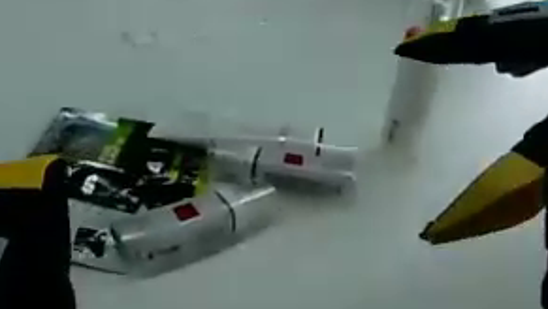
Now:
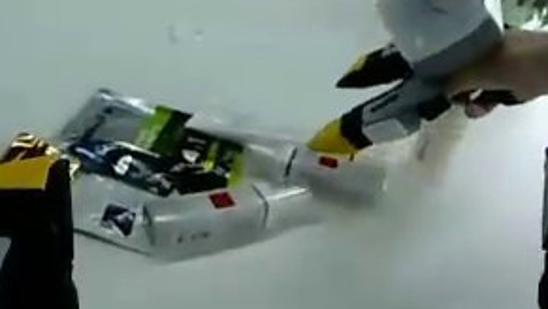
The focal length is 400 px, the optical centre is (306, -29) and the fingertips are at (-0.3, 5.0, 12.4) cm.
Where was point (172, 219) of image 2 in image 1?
[140, 236]
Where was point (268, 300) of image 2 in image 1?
[244, 308]
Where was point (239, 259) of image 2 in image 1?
[212, 268]
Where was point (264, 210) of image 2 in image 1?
[231, 216]
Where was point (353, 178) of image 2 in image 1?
[320, 172]
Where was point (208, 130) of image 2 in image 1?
[170, 138]
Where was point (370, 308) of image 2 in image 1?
[348, 306]
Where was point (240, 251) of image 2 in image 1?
[211, 261]
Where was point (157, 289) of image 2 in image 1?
[134, 307]
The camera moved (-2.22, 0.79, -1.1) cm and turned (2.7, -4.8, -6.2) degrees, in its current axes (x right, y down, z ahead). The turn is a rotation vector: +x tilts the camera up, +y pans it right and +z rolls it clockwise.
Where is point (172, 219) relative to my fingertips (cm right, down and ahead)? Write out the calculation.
Match in image 1: (140, 236)
Lens distortion: too large to triangulate
Depth by eye ≈ 20.8 cm
Right of the camera ≈ -8.6 cm
Down from the camera ≈ 15.8 cm
Offset = (right, down, depth) - fingertips = (-8.6, 15.8, 20.8) - (-0.3, 5.0, 12.4) = (-8.3, 10.8, 8.4) cm
Between the fingers? no
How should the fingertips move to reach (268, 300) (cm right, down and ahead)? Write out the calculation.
Match in image 1: (244, 308)
Lens distortion: too large to triangulate
Depth by eye ≈ 18.4 cm
Right of the camera ≈ -2.4 cm
Down from the camera ≈ 20.4 cm
Offset = (right, down, depth) - fingertips = (-2.4, 20.4, 18.4) - (-0.3, 5.0, 12.4) = (-2.1, 15.4, 6.0) cm
Between the fingers? no
